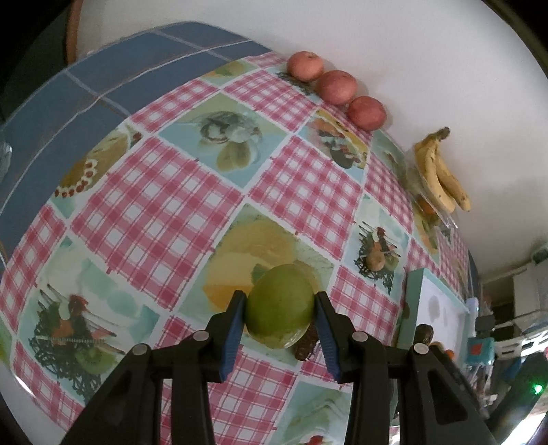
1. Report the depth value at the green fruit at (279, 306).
0.106 m.
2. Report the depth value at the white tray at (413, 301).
0.239 m.
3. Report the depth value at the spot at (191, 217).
0.170 m.
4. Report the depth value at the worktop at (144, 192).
0.156 m.
